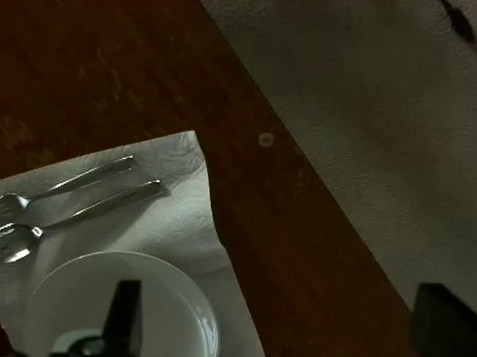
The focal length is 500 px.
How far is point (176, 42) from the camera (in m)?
0.481
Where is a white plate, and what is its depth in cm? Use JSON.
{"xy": [70, 300], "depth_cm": 56.9}
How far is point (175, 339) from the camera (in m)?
0.582
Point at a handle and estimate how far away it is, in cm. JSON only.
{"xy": [116, 166], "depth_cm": 52.2}
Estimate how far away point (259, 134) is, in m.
0.509
